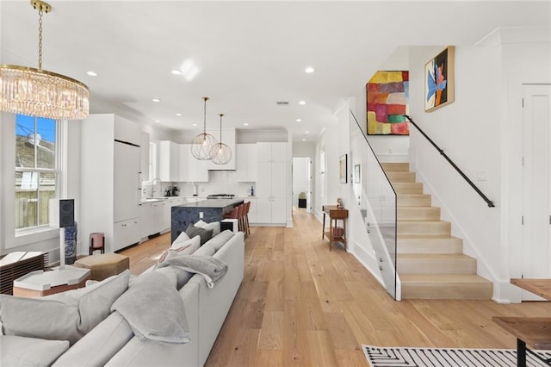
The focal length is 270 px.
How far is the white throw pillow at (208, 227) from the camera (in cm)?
365.0
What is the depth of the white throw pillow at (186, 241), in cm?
270.6
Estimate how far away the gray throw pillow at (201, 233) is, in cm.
313.7
